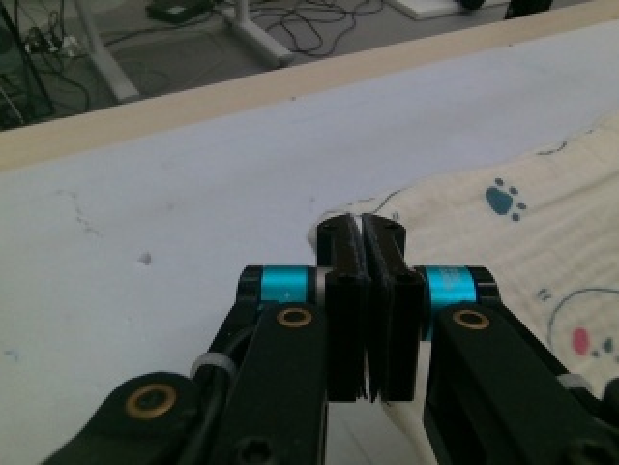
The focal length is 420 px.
Of point column 118, row 124 and point column 159, row 43, the one in front from the camera's view is point column 118, row 124.
The actual distance between point column 111, row 214 and point column 194, row 134 is close to 7 cm.
Point column 111, row 214 has a depth from the camera of 21 cm.
